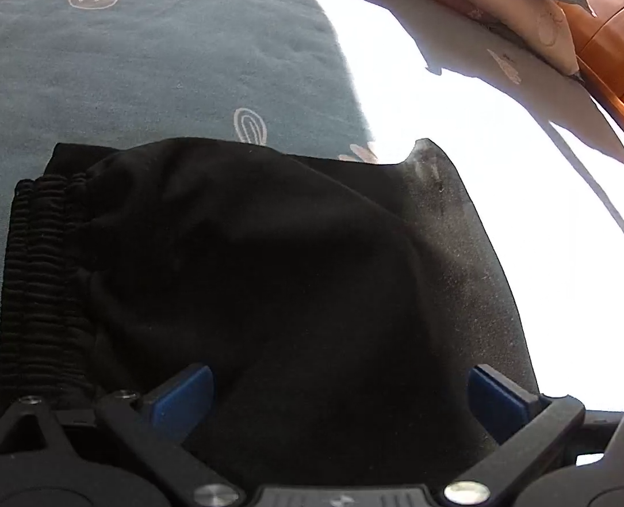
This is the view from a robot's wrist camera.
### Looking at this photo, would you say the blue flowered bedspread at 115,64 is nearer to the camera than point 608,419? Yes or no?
No.

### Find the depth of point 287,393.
Roughly 17.7 centimetres.

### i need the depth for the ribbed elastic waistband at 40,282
Roughly 16.7 centimetres.

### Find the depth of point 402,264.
Roughly 24.5 centimetres.

